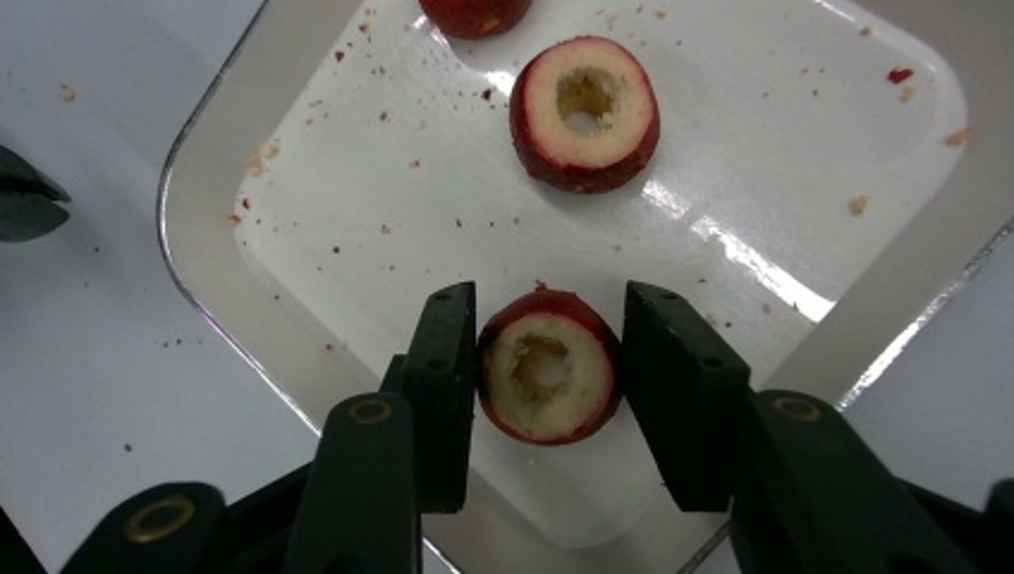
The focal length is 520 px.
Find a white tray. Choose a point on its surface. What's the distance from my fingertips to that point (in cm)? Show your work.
Where the fingertips would meet: pixel (546, 326), depth: about 11.2 cm
White tray: pixel (352, 197), depth: about 13.4 cm
Forward = object depth - fingertip depth = 13.4 - 11.2 = 2.2 cm
Right of the fingertips: about -4.8 cm
Down from the fingertips: about -3.2 cm
Total distance = sqrt(forward^2 + right^2 + down^2) = sqrt(2.2^2 + (-4.8)^2 + (-3.2)^2) = 6.2 cm
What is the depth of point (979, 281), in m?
0.101
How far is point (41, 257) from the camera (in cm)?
16.5
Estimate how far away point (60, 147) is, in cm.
16.5
